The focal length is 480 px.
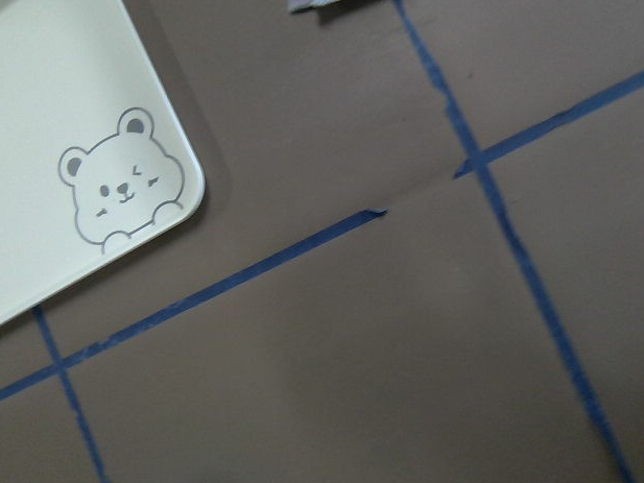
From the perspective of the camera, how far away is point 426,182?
358mm

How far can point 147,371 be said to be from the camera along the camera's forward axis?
417mm

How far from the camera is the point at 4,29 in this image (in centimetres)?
44.2

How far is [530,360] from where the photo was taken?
345 mm

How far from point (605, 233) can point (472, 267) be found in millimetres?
92

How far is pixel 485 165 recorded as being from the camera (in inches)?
13.71

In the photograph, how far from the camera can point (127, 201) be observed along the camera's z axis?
0.41m

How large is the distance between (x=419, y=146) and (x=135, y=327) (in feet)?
0.92

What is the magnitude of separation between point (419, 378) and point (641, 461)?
158 millimetres

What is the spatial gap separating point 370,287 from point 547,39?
8.57 inches

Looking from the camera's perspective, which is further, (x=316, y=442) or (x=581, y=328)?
(x=316, y=442)

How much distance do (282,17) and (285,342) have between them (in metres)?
0.26

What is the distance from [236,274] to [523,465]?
258 mm

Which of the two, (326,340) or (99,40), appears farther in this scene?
(99,40)

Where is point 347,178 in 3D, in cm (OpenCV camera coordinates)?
(1.9, -4.8, 37.2)

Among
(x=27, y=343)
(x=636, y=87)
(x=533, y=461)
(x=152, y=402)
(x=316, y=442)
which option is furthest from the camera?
(x=27, y=343)

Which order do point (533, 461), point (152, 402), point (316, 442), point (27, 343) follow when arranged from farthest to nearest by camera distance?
1. point (27, 343)
2. point (152, 402)
3. point (316, 442)
4. point (533, 461)

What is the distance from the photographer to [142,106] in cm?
41.0

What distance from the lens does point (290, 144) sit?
1.253ft

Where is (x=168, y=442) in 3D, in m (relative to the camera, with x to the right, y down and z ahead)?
(-0.131, 0.172, 0.414)

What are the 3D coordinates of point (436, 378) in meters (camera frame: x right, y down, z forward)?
(0.086, 0.102, 0.361)

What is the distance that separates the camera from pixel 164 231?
1.308 ft

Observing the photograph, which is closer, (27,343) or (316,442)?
(316,442)
